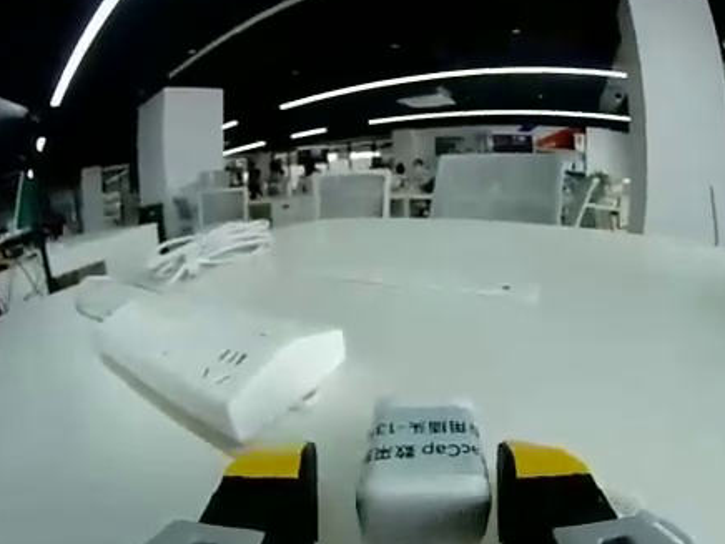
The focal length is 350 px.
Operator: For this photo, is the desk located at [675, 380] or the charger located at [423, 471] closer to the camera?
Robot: The charger.
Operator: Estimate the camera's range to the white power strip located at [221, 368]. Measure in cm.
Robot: Approximately 15.7 cm.
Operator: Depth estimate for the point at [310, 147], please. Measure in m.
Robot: Approximately 5.173 m.
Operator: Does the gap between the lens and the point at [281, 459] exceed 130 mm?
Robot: No.
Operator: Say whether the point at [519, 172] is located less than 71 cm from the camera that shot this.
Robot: No.
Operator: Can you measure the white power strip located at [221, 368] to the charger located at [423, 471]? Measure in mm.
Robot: Approximately 115 mm.
